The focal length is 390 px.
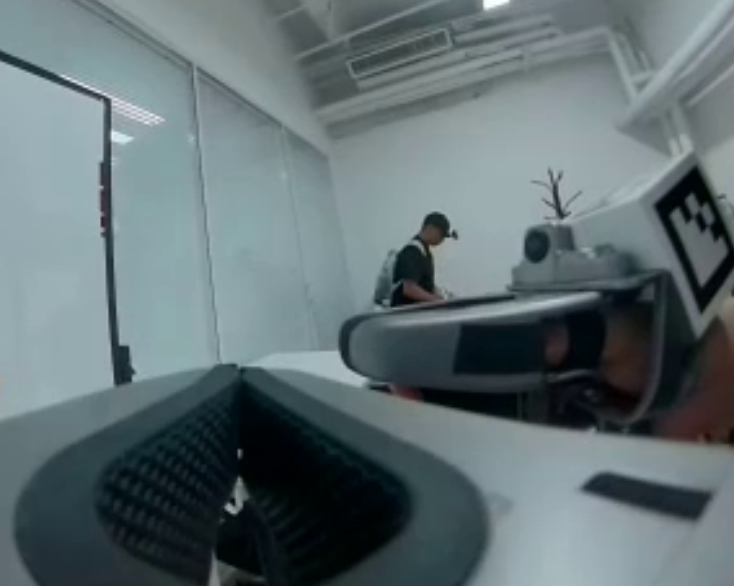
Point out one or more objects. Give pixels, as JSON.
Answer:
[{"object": "person", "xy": [412, 264]}]

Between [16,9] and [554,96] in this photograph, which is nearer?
[16,9]

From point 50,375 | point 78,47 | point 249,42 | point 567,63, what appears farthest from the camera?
point 567,63

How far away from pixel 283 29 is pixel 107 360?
11.583ft

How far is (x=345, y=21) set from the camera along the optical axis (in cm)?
320.1

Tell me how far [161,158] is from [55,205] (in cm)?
101.2

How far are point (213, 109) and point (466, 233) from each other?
267.5 cm

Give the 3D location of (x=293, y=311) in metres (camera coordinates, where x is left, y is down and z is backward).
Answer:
(0.481, 0.131, -2.644)

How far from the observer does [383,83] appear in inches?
138.56

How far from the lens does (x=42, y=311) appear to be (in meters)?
0.576

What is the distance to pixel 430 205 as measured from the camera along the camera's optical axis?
12.703 ft

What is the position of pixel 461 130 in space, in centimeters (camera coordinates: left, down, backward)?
(-101.1, -156.5, -379.2)

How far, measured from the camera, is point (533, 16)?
3.074m

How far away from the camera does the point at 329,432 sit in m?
0.086

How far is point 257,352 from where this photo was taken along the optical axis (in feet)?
7.045

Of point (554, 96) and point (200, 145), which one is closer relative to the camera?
point (200, 145)

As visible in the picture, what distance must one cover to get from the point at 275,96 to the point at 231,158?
101.3 centimetres

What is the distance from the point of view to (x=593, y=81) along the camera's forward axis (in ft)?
11.540
